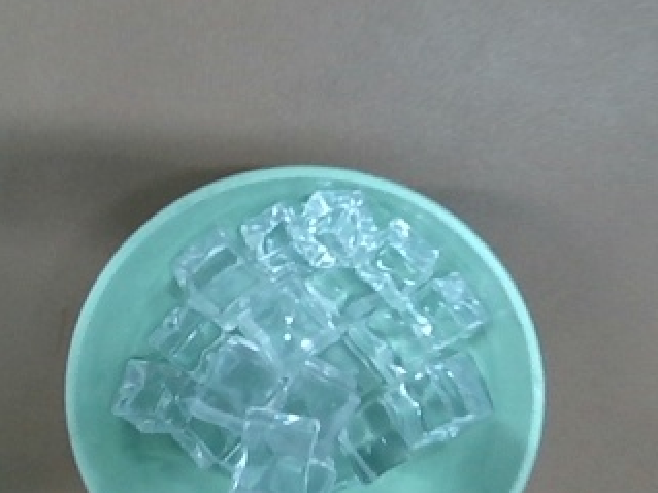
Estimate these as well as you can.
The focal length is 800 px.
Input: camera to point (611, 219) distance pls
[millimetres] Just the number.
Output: 265
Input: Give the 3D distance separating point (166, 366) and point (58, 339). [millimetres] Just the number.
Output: 50
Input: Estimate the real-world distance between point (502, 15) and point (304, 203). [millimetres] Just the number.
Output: 91
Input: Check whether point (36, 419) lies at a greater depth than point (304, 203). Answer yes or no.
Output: yes
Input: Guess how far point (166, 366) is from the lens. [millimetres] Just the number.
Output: 251
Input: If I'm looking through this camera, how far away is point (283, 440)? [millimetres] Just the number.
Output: 251
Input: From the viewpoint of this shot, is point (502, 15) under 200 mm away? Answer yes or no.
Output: no
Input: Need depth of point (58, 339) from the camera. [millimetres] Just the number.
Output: 278
